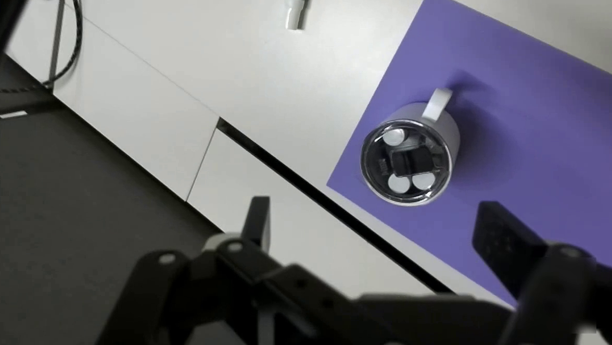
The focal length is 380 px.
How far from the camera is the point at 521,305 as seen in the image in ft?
0.286

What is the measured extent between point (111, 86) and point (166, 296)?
634 mm

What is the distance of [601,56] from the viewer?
350 millimetres

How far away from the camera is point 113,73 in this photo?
2.031 ft

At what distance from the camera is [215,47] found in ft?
1.710

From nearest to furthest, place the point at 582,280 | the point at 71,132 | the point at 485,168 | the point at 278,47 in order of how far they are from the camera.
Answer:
the point at 582,280 → the point at 485,168 → the point at 278,47 → the point at 71,132

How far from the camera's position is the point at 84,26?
0.611 m

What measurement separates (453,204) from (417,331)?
393 mm

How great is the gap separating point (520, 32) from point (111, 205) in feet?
1.944

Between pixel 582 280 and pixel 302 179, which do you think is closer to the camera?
pixel 582 280

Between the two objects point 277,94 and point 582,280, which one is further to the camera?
point 277,94

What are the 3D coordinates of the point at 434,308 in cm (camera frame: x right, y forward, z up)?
(3.1, 9.4, -3.3)

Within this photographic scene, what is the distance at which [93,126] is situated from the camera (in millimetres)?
681

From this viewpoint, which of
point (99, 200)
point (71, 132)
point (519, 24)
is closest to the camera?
point (519, 24)

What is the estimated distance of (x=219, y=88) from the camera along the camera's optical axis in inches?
21.25

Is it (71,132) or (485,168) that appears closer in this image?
(485,168)

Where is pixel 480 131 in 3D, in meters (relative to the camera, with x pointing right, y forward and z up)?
(0.187, 0.411, 0.044)

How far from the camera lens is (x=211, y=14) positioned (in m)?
0.507

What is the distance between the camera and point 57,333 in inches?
16.83

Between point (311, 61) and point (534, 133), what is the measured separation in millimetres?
258

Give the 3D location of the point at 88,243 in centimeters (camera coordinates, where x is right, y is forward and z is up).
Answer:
(-30.5, 53.3, -9.9)

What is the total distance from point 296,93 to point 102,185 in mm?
368

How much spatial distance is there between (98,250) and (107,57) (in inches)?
12.07
